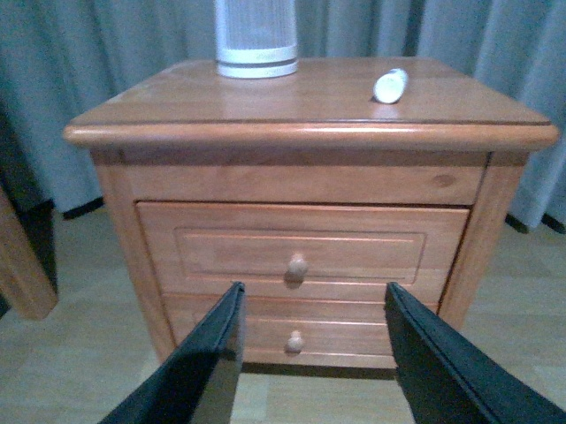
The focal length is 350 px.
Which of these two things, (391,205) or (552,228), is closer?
(391,205)

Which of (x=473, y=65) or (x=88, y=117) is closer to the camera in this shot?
(x=88, y=117)

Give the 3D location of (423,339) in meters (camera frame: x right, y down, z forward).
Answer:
(0.031, 0.027, 0.077)

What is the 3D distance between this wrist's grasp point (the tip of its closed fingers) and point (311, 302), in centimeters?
39.8

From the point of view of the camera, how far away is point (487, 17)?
765mm

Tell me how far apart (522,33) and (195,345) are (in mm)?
1021

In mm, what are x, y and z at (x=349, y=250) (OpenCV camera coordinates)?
(81, 42, 431)

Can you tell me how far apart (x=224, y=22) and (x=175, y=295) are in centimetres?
40.3

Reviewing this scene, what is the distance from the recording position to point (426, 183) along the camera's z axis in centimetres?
37.4

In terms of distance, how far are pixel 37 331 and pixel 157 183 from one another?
63.3 cm

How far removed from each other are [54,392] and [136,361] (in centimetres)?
14.9

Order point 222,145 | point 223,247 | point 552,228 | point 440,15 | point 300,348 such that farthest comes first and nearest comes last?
point 552,228 → point 440,15 → point 300,348 → point 223,247 → point 222,145

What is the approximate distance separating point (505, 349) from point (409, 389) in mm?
796

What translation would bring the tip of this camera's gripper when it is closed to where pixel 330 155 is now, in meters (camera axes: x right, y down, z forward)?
(0.040, -0.085, 0.261)

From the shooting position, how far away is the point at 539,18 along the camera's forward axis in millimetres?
759

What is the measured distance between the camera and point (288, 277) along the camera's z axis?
0.464 m

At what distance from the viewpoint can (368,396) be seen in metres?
0.614

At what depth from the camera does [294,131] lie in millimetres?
341

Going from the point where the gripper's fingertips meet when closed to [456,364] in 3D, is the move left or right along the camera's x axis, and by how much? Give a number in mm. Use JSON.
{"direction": "right", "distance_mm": 26}

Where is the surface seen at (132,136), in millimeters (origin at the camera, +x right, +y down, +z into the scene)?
(-154, -81, 357)

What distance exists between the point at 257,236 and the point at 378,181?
155mm

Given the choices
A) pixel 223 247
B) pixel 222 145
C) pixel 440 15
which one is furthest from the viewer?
pixel 440 15

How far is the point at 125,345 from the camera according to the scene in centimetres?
74.1

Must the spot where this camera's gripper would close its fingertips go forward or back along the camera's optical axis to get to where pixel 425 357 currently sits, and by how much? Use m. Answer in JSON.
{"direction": "back", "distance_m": 0.024}

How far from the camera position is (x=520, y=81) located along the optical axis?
0.829m

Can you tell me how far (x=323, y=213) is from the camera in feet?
1.322
